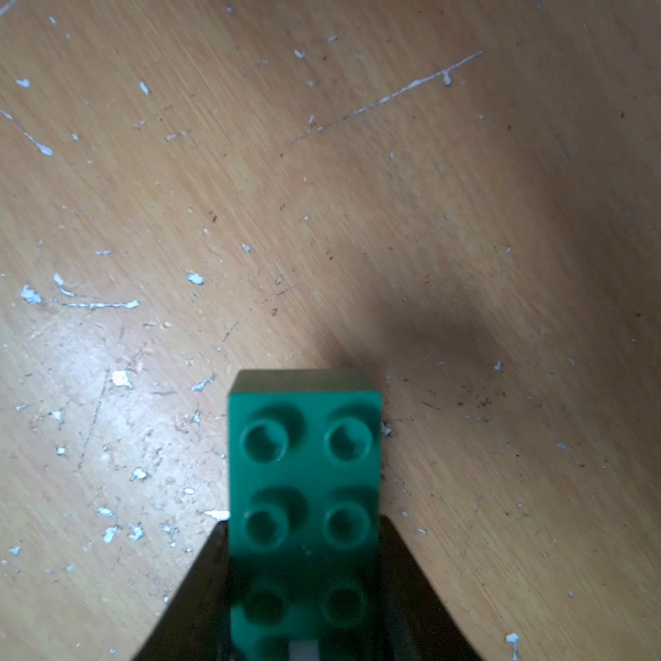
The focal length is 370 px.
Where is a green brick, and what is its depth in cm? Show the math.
Position in the image: (302, 416)
Opposite edges: (232, 515), (377, 515)
Apparent span = 377 - 232 = 145 px
Real span ≈ 3.1 cm
Depth = focal length · real span / apparent span = 370 · 3.1 / 145 = 7.9 cm
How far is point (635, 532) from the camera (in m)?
0.172
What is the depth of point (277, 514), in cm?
7.5
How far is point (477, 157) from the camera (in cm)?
15.4
